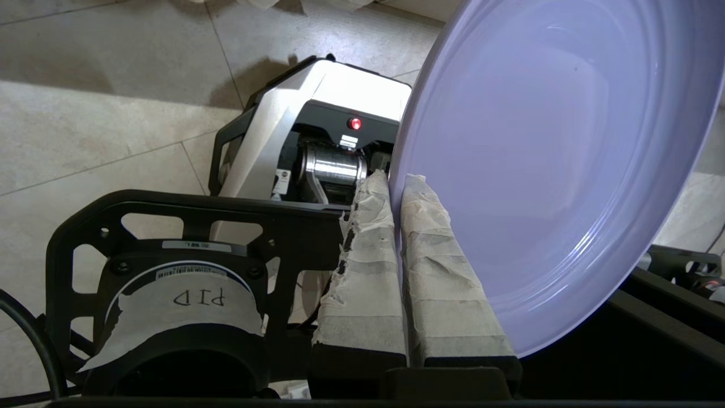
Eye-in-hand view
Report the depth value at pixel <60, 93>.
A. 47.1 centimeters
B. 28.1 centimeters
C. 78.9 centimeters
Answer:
C
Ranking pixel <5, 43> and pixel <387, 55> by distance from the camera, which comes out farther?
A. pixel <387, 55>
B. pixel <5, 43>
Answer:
A
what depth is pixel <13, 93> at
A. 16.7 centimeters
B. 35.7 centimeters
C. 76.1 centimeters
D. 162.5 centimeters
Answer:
C
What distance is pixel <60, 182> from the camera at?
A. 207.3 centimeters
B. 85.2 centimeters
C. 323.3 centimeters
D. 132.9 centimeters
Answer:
B
